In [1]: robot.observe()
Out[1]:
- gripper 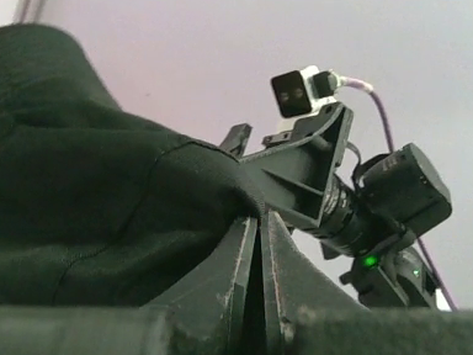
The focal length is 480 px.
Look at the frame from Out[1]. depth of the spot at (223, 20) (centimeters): 74.9
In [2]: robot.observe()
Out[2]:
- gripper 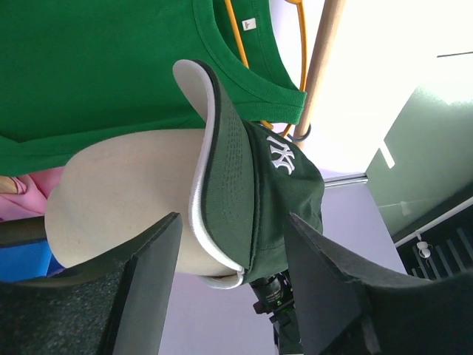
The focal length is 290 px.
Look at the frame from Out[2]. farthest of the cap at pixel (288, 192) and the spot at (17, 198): spot at (17, 198)
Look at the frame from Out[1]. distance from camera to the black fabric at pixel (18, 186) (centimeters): 17.1
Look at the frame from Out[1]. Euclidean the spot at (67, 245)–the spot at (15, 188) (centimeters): 2.8
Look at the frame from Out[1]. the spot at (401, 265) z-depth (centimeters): 43.5
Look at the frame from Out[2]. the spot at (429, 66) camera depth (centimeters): 73.1
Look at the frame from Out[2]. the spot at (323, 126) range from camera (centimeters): 87.3
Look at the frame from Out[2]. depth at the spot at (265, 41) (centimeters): 35.8
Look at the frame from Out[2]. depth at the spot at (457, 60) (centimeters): 82.9
